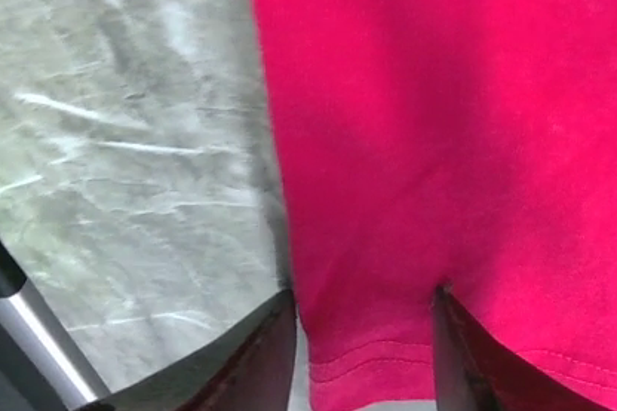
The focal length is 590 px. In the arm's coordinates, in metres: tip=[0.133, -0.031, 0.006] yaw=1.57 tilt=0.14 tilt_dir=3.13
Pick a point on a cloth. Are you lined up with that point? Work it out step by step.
Cloth: at (556, 95)
Going straight down, the gripper lands at: (361, 302)
Offset right in the image ~ 0.038 m
Offset up in the image ~ 0.060 m
Image right, in the arm's axes = (cos(yaw), sin(yaw)) = (cos(1.57), sin(1.57)) = (0.001, 1.000)
Image up, in the arm's axes = (-sin(yaw), cos(yaw)) = (-1.000, 0.001)
Move = offset right * image right + offset up * image up = 0.038 * (0.001, 1.000) + 0.060 * (-1.000, 0.001) = (-0.060, 0.038) m
Target = tip + move = (0.133, -0.031) + (-0.060, 0.038) = (0.073, 0.007) m
Distance to move = sqrt((-0.060)**2 + 0.038**2) = 0.071 m
Lined up (within 0.02 m)? 0.071 >= 0.02, so no
